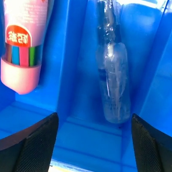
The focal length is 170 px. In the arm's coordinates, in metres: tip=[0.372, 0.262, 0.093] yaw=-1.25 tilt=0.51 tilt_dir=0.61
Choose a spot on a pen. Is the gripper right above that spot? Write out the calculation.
Pen: pixel (113, 79)
Going straight down, the gripper lands at: (102, 97)
Gap right in the image ~ 0.011 m
Gap up in the image ~ 0.023 m
Image right, in the arm's axes = (cos(yaw), sin(yaw)) = (cos(-1.25), sin(-1.25)) = (0.315, -0.949)
Image up, in the arm's axes = (-sin(yaw), cos(yaw)) = (0.949, 0.315)
Move = gap right * image right + gap up * image up = 0.011 * (0.315, -0.949) + 0.023 * (0.949, 0.315) = (0.025, -0.003) m
New position = tip + move = (0.372, 0.262) + (0.025, -0.003) = (0.397, 0.259) m
Length of the move = sqrt(0.025**2 + (-0.003)**2) = 0.025 m
Lined up (within 0.02 m)? 0.025 >= 0.02, so no
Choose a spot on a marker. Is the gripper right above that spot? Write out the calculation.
Marker: pixel (22, 40)
Going straight down, the gripper lands at: (102, 97)
Gap right in the image ~ -0.077 m
Gap up in the image ~ 0.061 m
Image right, in the arm's axes = (cos(yaw), sin(yaw)) = (cos(-1.25), sin(-1.25)) = (0.315, -0.949)
Image up, in the arm's axes = (-sin(yaw), cos(yaw)) = (0.949, 0.315)
Move = gap right * image right + gap up * image up = -0.077 * (0.315, -0.949) + 0.061 * (0.949, 0.315) = (0.034, 0.092) m
New position = tip + move = (0.372, 0.262) + (0.034, 0.092) = (0.406, 0.354) m
Length of the move = sqrt(0.034**2 + 0.092**2) = 0.098 m
Lined up (within 0.02 m)? 0.098 >= 0.02, so no
